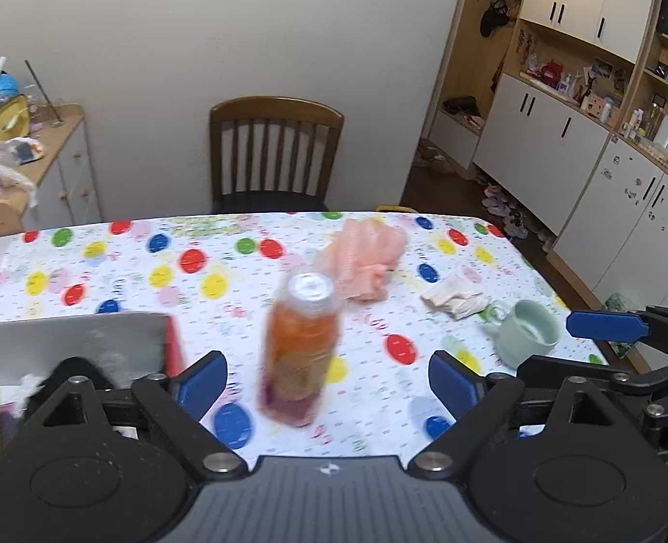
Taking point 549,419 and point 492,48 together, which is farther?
point 492,48

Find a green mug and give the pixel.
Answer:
[530, 330]

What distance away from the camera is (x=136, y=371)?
334 mm

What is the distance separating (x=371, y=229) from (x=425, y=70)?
3.350 ft

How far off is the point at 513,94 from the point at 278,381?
2.572 m

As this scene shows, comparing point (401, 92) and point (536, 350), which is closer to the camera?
point (536, 350)

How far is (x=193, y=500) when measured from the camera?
0.048 metres

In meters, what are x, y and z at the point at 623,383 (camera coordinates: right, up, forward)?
(0.107, -0.041, 0.096)

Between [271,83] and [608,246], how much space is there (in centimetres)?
193.2

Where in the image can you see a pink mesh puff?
[362, 257]

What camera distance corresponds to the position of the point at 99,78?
808 mm

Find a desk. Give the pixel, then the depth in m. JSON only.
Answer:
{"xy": [92, 257], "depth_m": 0.468}

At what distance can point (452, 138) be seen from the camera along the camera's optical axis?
276.1 centimetres

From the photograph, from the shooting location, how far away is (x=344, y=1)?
0.915 meters

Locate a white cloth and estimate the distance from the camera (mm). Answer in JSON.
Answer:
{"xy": [454, 297], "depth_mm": 520}

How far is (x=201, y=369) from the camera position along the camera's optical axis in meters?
0.115

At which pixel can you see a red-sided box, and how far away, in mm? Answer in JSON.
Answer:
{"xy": [67, 338], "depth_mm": 280}

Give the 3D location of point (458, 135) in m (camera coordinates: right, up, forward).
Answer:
(1.027, 1.111, 2.688)

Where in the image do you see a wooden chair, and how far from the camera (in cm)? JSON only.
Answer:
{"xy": [276, 150], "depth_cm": 120.8}

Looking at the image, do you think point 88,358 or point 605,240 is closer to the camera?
point 88,358

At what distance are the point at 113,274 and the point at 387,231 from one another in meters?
0.400

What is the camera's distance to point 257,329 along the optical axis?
0.443 metres

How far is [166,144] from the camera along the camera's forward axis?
3.466ft
